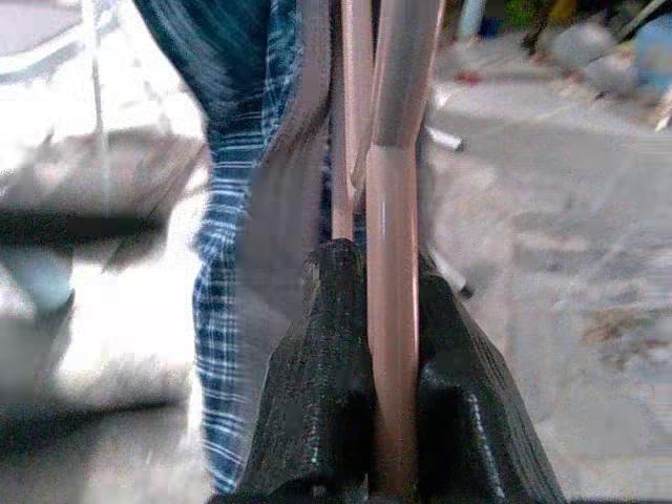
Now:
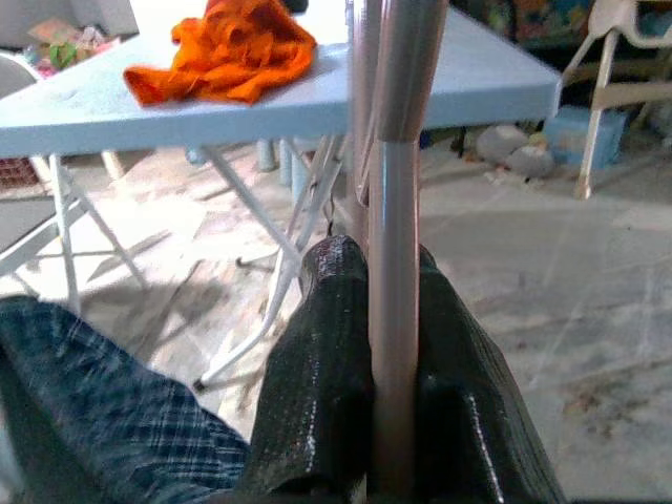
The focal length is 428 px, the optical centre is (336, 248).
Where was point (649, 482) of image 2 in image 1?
[648, 412]
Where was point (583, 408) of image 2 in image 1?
[603, 337]
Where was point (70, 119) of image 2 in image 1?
out of view
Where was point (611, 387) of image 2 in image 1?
[636, 324]
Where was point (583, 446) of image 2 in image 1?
[594, 371]
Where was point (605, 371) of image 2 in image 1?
[633, 307]
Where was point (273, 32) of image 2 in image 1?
out of view
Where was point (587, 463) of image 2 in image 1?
[594, 386]
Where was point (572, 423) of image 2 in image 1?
[589, 349]
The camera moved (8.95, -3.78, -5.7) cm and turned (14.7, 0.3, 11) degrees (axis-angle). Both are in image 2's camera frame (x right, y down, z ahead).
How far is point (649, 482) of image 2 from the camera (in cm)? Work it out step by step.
In image 1: (648, 412)
Lens distortion: small
Corrected for the turn = (648, 412) rotated by (-14.7, -0.3, -11) degrees = (723, 478)
Parallax in x = 723 - 649 = 74 px
Pixels from centre = 723 - 336 = 387 px
Depth = (focal length * move right - pixels from centre * move ahead) / parallax = (428 * 8.95 - 387 * (-5.7)) / 74 = (3830.6 - (-2205.9)) / 74 = 6036.5 / 74 = 81.6 cm
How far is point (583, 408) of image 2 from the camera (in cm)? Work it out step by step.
In image 1: (603, 337)
Lens distortion: small
Corrected for the turn = (603, 337) rotated by (-14.7, -0.3, -11) degrees = (644, 401)
Parallax in x = 644 - 583 = 61 px
Pixels from centre = 644 - 336 = 308 px
Depth = (focal length * move right - pixels from centre * move ahead) / parallax = (428 * 8.95 - 308 * (-5.7)) / 61 = (3830.6 - (-1755.6)) / 61 = 5586.2 / 61 = 91.6 cm
